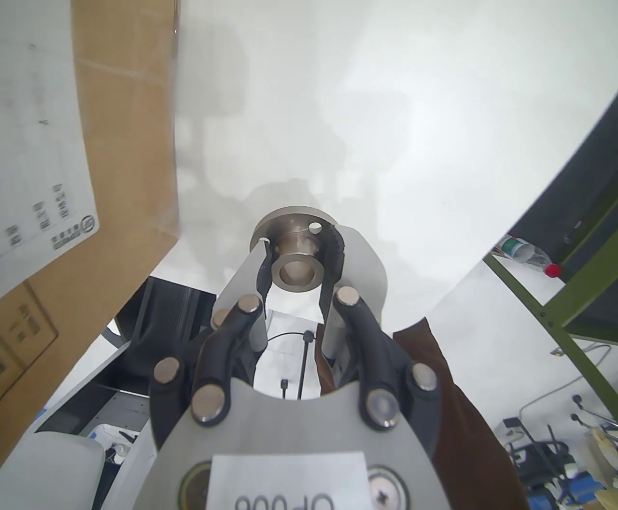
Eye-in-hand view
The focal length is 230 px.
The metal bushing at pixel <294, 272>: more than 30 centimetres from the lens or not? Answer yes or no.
No.
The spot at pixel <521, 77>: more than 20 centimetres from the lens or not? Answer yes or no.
No.
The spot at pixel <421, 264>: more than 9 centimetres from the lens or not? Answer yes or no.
Yes.
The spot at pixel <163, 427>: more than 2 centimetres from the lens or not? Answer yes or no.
Yes.
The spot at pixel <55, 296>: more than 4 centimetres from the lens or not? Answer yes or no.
Yes.
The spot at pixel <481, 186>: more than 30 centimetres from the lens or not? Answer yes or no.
No.
